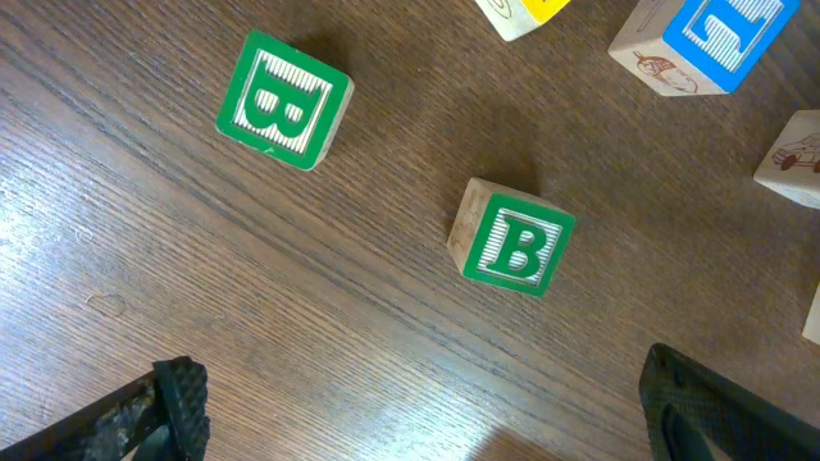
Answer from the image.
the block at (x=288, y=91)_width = 1.2 inches
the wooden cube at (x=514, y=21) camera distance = 5.0 inches
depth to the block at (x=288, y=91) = 4.6 inches
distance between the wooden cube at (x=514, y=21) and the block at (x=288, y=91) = 2.8 inches
